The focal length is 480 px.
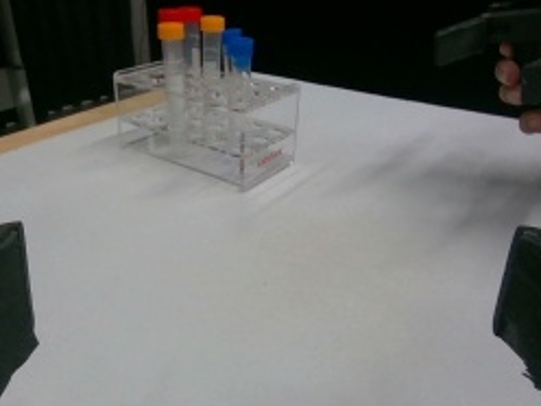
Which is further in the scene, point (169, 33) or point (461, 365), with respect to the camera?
point (169, 33)

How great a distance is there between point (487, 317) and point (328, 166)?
210 mm

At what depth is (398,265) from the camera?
12.32 inches

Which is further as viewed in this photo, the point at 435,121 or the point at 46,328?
the point at 435,121

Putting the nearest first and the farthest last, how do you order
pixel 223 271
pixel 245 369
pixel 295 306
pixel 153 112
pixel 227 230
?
pixel 245 369
pixel 295 306
pixel 223 271
pixel 227 230
pixel 153 112

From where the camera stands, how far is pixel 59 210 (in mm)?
352

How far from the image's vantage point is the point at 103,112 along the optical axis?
0.62m

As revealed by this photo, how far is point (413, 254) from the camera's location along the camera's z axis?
0.33 meters

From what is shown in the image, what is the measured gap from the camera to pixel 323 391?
220mm

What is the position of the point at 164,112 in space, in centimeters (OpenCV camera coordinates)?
(-10.4, -8.8, 45.9)

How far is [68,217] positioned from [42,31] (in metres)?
2.21

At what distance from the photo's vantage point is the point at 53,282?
27.6 cm

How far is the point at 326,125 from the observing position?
548mm

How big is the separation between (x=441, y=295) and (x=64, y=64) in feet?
8.06

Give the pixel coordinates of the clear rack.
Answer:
[212,125]

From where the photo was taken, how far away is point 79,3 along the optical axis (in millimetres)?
2287

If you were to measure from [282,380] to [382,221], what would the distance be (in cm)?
17.3

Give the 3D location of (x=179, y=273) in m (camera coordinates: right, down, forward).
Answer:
(-0.057, 0.045, 0.292)
